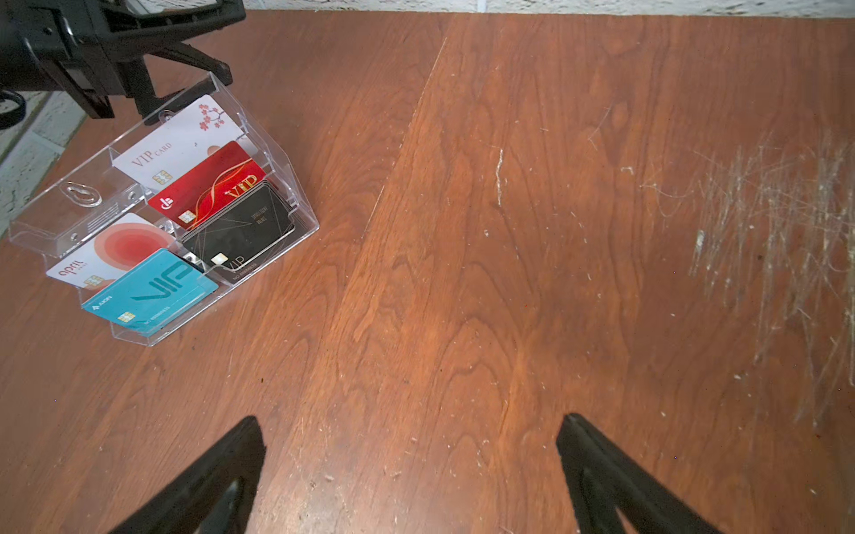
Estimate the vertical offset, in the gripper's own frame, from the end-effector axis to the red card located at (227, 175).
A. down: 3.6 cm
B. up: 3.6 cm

B. up: 3.6 cm

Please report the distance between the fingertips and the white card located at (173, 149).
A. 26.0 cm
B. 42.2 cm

A. 26.0 cm

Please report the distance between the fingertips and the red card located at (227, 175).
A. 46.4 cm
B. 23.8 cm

B. 23.8 cm

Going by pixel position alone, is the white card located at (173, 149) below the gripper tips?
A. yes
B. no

B. no

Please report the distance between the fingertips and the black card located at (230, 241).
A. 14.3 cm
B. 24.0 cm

B. 24.0 cm

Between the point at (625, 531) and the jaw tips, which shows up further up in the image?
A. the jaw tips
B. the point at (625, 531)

A. the jaw tips

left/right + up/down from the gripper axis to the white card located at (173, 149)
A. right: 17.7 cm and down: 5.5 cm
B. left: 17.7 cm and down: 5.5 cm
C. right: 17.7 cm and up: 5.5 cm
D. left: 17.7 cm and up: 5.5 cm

D. left: 17.7 cm and up: 5.5 cm

